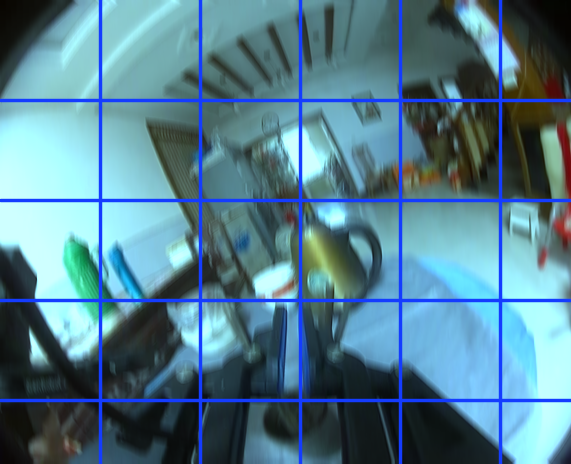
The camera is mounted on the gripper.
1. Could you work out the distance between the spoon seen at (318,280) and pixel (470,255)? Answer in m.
Approx. 1.46 meters
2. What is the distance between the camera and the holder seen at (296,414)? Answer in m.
Approx. 0.21 meters
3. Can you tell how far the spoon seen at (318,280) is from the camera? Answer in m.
Approx. 0.46 meters
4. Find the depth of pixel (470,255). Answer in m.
Approx. 1.19 meters
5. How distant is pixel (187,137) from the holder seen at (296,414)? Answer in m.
Approx. 3.95 meters
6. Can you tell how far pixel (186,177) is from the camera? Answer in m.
Approx. 2.73 meters
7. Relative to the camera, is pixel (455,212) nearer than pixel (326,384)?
No
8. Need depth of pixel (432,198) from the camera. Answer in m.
Approx. 2.51 meters
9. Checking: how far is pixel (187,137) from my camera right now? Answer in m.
Approx. 3.06 meters
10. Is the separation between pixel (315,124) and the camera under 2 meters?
No
